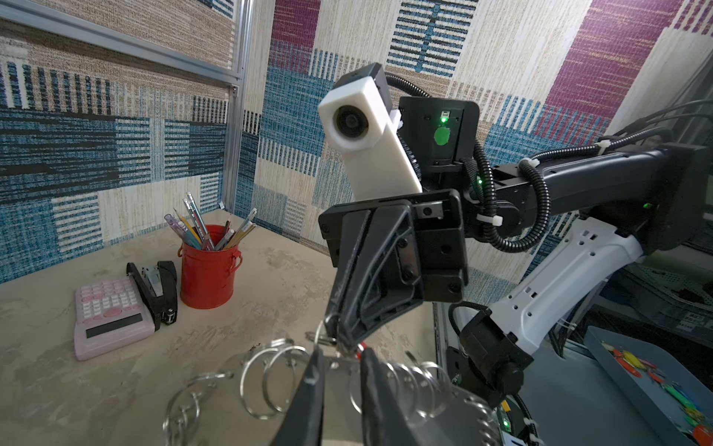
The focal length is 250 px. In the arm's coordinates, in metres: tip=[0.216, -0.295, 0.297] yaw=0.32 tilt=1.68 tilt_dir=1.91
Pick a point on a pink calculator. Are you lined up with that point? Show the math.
Pink calculator: pixel (115, 322)
Spot straight below the gripper: below the picture
Gap right in the picture ~ -0.282 m
Gap up in the picture ~ 0.232 m
Picture right, in the arm's axes = (cos(yaw), sin(yaw)) = (cos(0.32), sin(0.32)) = (0.949, 0.315)
Picture up, in the arm's axes = (-sin(yaw), cos(yaw)) = (-0.315, 0.949)
Move = gap right * picture right + gap up * picture up = -0.282 * (0.949, 0.315) + 0.232 * (-0.315, 0.949) = (-0.341, 0.131) m
Target = tip + move = (0.216, -0.295) + (-0.341, 0.131) = (-0.125, -0.164) m
Length of the move = sqrt((-0.341)**2 + 0.131**2) = 0.365 m
Lined up (within 0.02 m)? 0.365 >= 0.02, so no
